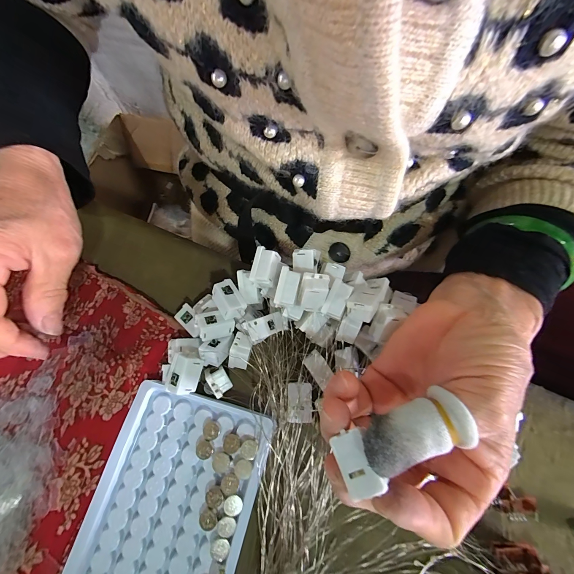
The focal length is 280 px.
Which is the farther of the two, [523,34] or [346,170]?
[346,170]

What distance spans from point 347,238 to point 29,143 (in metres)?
0.244

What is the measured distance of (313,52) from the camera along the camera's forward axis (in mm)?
104

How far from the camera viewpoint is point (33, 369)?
210 millimetres

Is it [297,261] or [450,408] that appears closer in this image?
[450,408]

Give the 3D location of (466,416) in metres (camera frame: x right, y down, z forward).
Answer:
(0.074, 0.053, 0.114)

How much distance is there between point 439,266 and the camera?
30.6 cm

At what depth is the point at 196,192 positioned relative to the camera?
312 mm

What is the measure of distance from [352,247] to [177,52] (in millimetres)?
185

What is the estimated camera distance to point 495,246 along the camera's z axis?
192mm

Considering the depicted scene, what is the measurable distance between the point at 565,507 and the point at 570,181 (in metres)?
0.229

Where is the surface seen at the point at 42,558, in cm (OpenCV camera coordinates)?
(-15.4, 17.2, 17.5)

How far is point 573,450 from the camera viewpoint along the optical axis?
0.638 feet

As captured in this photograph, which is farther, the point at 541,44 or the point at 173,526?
the point at 173,526

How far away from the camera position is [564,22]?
0.104 metres

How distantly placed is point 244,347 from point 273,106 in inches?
5.85

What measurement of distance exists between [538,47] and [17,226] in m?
0.268

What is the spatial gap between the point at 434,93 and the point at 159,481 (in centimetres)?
26.3

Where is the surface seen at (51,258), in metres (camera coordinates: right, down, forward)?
(-0.150, -0.018, 0.177)

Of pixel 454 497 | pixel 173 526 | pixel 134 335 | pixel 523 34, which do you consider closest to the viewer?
pixel 523 34

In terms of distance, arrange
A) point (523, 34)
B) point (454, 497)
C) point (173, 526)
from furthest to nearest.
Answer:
1. point (173, 526)
2. point (454, 497)
3. point (523, 34)

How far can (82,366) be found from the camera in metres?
0.211

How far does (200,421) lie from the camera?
0.625 feet
